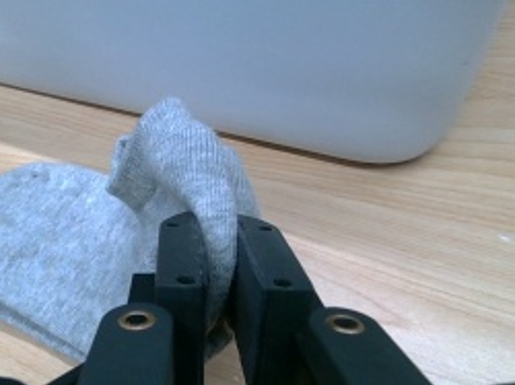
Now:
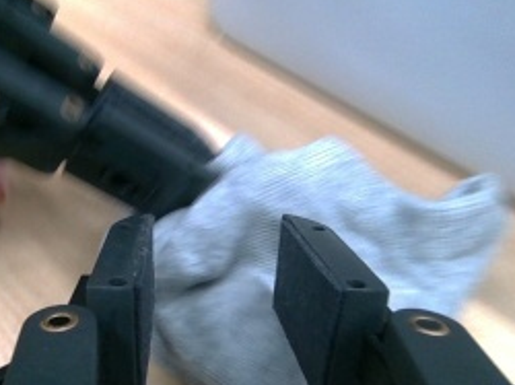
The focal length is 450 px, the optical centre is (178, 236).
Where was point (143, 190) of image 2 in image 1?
moved
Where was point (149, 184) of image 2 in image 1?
moved
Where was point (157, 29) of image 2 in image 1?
out of view
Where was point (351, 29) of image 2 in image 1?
[24, 45]
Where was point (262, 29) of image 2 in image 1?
out of view
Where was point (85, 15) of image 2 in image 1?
out of view
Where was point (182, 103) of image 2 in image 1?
out of view
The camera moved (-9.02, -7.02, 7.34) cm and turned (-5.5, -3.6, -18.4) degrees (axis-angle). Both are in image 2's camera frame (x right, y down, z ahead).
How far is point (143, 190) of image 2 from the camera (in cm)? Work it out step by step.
Same point in image 1: it moved, so can't triangulate
Estimated depth ≈ 11.2 cm
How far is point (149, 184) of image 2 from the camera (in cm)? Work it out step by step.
Same point in image 1: it moved, so can't triangulate
Estimated depth ≈ 11.0 cm
